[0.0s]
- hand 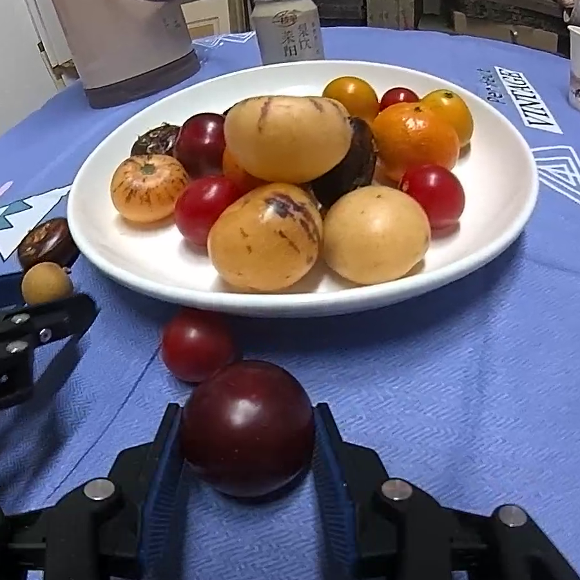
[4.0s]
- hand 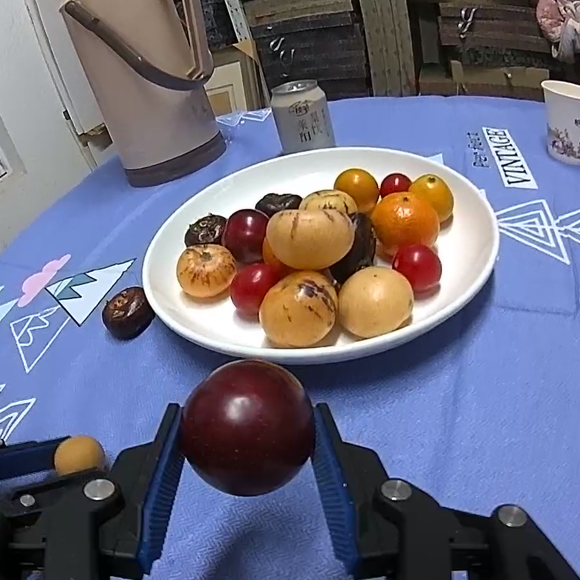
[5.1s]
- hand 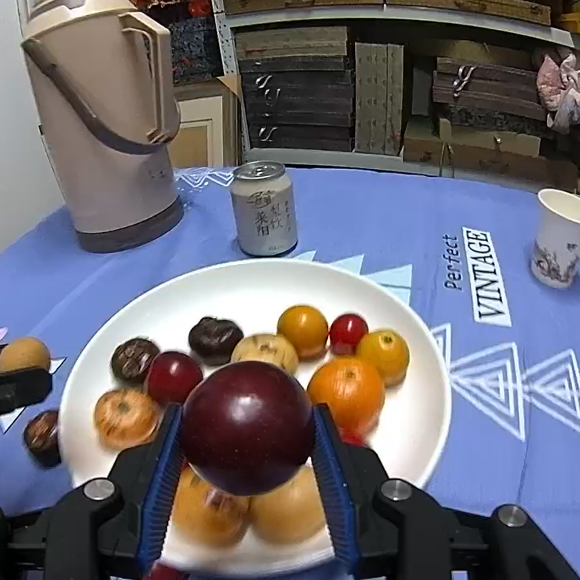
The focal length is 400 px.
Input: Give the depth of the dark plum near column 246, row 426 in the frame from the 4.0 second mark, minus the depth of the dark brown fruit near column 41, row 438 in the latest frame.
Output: -145 mm
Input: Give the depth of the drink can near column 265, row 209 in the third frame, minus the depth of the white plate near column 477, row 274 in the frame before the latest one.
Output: 184 mm
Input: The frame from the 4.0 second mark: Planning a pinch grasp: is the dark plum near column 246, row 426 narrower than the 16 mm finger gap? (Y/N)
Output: N
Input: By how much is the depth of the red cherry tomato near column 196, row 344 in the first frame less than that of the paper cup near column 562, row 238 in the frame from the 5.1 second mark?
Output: 145 mm
